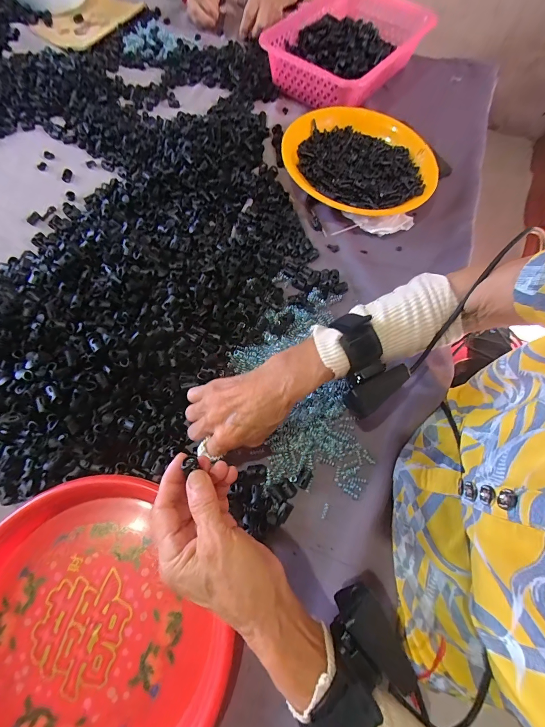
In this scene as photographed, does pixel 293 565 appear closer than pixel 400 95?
Yes

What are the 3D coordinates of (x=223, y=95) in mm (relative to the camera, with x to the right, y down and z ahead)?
(-94, -513, 600)

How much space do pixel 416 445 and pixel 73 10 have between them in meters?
1.067

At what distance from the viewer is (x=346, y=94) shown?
53.1 centimetres

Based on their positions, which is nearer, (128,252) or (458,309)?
(458,309)

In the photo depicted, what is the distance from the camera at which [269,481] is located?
346 mm

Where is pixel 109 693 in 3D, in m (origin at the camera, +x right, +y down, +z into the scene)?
(-0.144, 0.291, 0.276)

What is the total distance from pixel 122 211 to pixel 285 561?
1.588ft

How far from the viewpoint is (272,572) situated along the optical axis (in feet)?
0.744

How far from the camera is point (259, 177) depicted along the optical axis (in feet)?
1.626

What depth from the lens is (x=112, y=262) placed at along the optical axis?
398 millimetres

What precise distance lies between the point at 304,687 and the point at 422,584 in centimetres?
15.1

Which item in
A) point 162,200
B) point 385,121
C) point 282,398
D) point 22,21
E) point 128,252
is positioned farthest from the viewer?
point 22,21

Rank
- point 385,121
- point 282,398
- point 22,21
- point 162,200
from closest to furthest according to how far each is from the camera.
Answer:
point 282,398 < point 162,200 < point 385,121 < point 22,21

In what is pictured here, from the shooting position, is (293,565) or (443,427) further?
(443,427)

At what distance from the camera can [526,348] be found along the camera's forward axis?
0.869 ft

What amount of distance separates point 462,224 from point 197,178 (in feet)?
1.388

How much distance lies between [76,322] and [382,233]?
43.9cm

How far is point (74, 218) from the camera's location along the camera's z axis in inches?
18.25

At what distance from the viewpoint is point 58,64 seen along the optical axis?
568 millimetres

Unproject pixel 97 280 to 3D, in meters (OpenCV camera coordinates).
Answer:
(-0.221, -0.105, 0.395)

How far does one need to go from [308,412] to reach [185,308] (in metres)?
0.192

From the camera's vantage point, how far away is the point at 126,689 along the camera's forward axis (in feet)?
0.910
